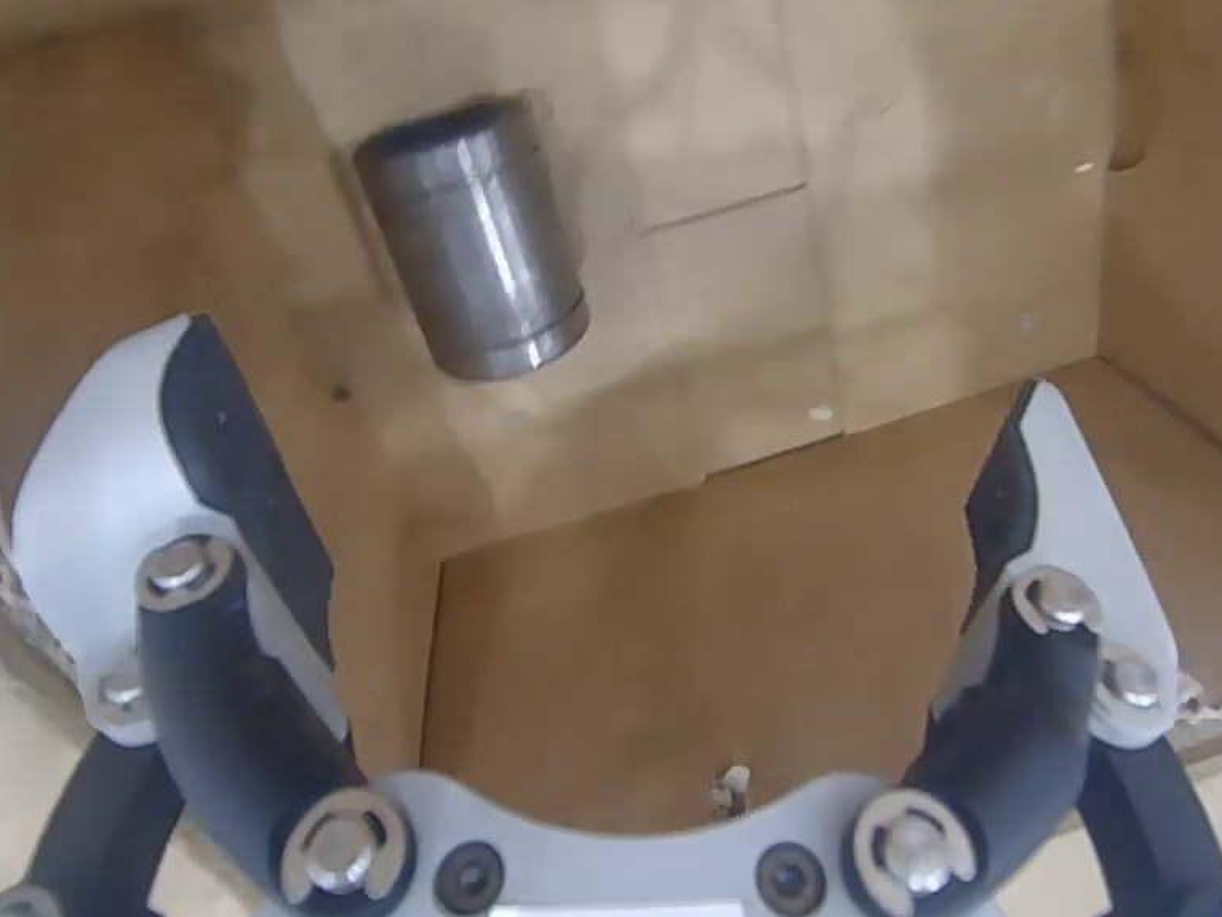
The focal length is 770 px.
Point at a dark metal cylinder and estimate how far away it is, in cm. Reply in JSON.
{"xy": [469, 239], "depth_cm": 20.2}
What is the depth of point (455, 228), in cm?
20.0
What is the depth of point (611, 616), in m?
0.271
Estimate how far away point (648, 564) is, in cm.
28.7
